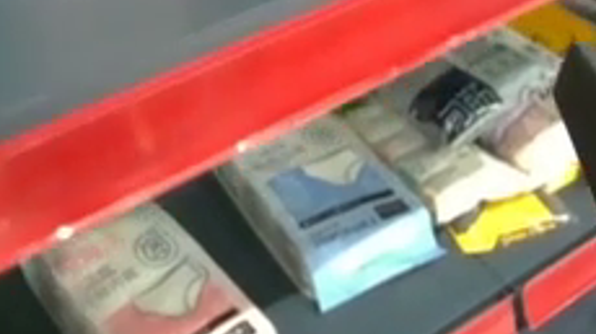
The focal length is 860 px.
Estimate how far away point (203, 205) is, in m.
0.791
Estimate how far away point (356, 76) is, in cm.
34.9
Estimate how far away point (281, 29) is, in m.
0.326
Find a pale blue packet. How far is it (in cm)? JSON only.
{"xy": [335, 211], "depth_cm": 72.5}
